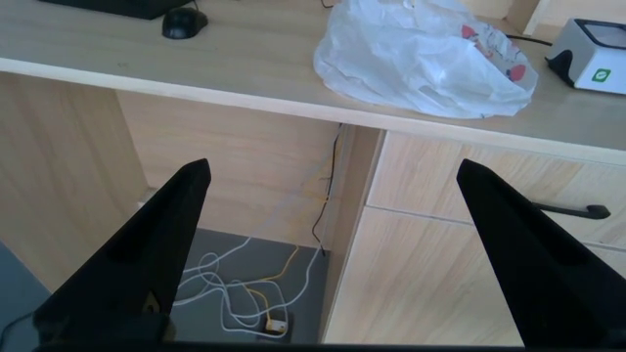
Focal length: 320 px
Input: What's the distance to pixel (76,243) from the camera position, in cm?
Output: 94.3cm
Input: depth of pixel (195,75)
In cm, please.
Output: 39.8cm
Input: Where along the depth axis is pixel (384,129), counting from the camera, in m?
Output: 0.387m
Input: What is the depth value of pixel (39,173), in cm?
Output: 77.6cm
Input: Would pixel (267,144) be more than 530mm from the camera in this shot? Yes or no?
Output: yes
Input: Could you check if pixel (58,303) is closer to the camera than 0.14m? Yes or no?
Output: yes
